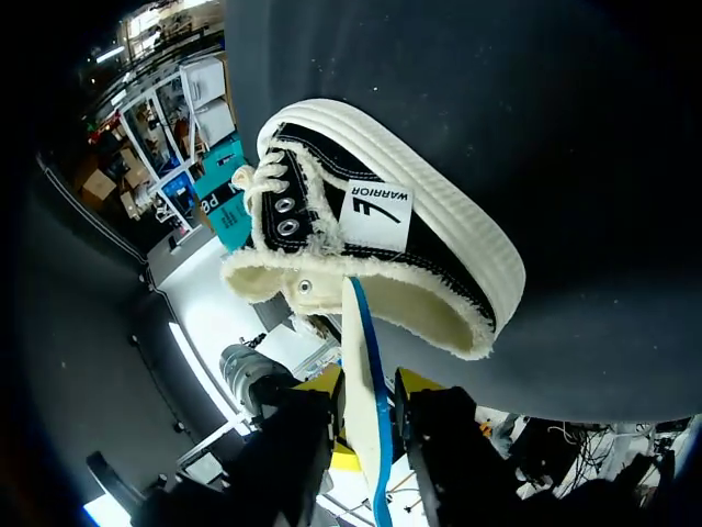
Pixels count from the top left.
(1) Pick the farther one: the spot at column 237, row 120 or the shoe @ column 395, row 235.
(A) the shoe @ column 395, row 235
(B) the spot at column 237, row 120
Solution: (B)
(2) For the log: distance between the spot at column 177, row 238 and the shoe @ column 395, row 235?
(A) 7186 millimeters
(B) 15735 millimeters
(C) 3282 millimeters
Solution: (C)
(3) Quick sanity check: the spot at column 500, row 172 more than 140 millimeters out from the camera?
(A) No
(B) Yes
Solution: (A)
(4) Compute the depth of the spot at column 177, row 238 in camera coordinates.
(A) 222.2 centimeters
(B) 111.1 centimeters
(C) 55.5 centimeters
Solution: (A)
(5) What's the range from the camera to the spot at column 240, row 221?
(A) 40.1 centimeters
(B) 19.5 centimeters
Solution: (A)
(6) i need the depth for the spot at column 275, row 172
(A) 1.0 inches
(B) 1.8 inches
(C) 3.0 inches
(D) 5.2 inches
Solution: (D)
